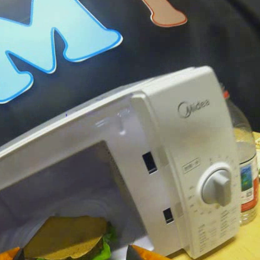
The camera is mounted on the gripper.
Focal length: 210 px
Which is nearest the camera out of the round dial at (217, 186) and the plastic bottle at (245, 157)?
the round dial

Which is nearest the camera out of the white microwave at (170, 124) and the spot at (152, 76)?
the white microwave at (170, 124)

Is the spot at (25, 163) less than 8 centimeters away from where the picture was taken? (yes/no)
no

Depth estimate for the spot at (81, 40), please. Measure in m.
0.443 meters

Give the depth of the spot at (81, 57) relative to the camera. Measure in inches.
17.7 inches

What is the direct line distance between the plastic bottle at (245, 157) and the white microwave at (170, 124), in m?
0.120 meters

